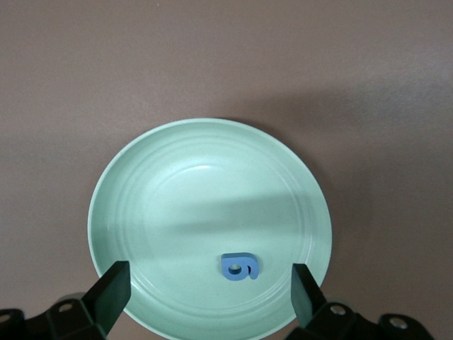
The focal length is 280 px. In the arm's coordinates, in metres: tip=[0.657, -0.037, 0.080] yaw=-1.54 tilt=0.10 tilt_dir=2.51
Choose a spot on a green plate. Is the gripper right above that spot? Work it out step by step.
Green plate: pixel (200, 189)
Going straight down, the gripper lands at: (222, 229)
Error right in the picture ≈ -0.017 m
Error up in the picture ≈ 0.036 m
Picture right, in the arm's axes = (cos(yaw), sin(yaw)) = (cos(-1.54), sin(-1.54)) = (0.031, -1.000)
Picture up, in the arm's axes = (-sin(yaw), cos(yaw)) = (1.000, 0.031)
Move = error right × picture right + error up × picture up = -0.017 × (0.031, -1.000) + 0.036 × (1.000, 0.031) = (0.035, 0.018) m
Goal = tip + move = (0.657, -0.037) + (0.035, 0.018) = (0.692, -0.019) m
Length of the move = √(0.035² + 0.018²) = 0.039 m
Lined up (within 0.02 m)? 0.039 ≥ 0.02, so no
